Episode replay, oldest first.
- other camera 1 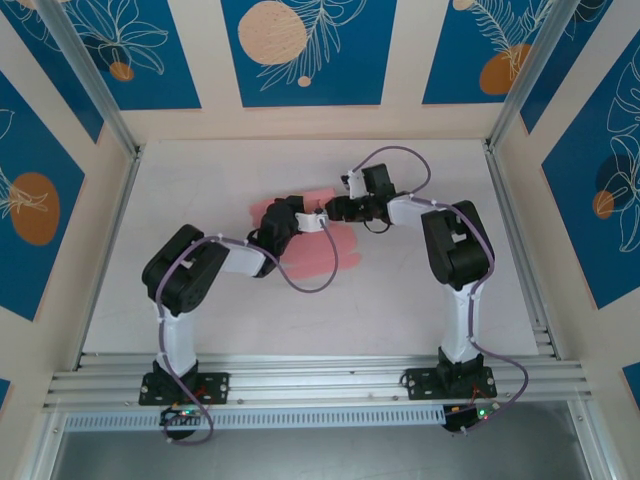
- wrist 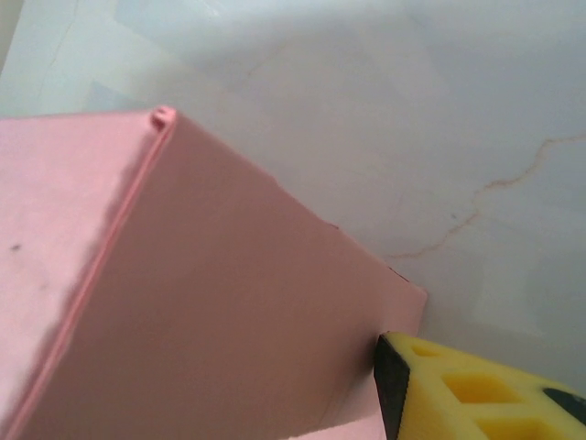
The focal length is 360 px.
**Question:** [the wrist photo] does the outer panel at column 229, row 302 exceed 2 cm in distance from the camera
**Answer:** Yes.

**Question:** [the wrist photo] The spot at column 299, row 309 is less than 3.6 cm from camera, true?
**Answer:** No.

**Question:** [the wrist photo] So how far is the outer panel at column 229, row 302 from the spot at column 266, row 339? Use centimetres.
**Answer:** Approximately 1.3 cm.

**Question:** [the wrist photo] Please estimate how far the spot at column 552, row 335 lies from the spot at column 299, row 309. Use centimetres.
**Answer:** I get 7.2 cm.

